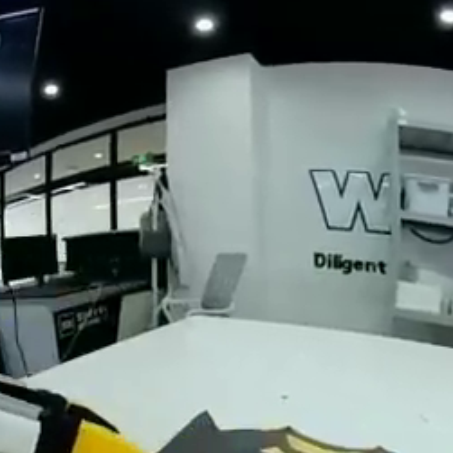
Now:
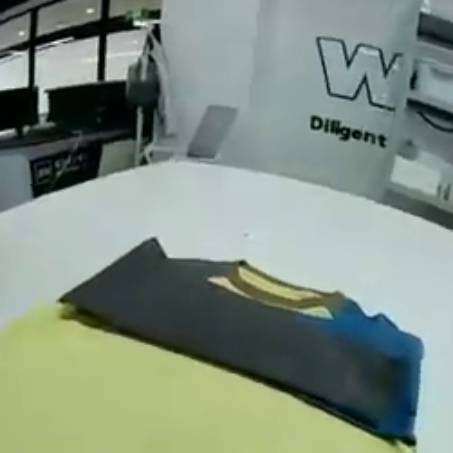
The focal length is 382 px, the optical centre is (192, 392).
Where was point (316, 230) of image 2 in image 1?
[345, 381]
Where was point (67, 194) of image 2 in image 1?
[101, 356]
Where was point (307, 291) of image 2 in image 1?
[353, 452]
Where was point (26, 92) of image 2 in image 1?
[44, 240]
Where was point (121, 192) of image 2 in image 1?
[153, 356]
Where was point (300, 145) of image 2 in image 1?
[306, 283]
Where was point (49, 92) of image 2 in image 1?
[67, 241]
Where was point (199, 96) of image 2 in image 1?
[208, 244]
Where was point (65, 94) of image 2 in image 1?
[82, 243]
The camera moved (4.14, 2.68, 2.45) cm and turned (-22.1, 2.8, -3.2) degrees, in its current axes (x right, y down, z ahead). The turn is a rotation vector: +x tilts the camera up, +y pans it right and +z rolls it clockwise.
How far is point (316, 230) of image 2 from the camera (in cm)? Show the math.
Match in image 1: (345, 381)
Lens distortion: too large to triangulate
Depth by eye: about 59.7 cm
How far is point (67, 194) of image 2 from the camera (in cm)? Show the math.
Match in image 1: (101, 356)
Lens distortion: too large to triangulate
Depth by eye: about 71.5 cm
